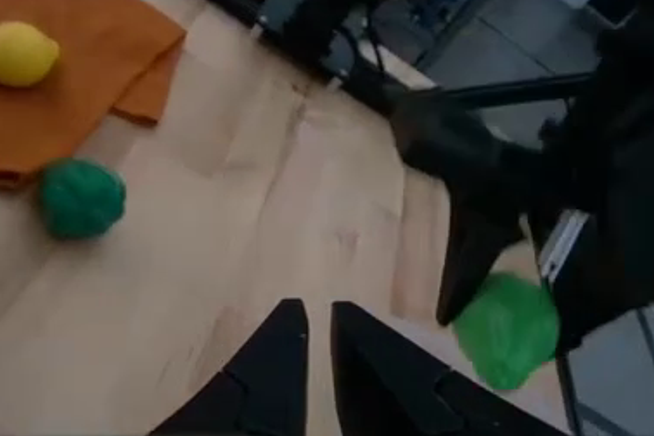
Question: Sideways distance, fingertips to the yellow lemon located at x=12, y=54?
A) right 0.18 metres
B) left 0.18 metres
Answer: B

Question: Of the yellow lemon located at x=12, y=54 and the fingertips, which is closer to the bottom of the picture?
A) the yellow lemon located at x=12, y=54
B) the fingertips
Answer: B

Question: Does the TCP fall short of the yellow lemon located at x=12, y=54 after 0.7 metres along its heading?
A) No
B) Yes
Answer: A

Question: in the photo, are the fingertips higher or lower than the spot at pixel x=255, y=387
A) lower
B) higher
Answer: B

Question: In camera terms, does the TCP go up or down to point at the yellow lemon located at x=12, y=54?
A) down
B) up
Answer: B

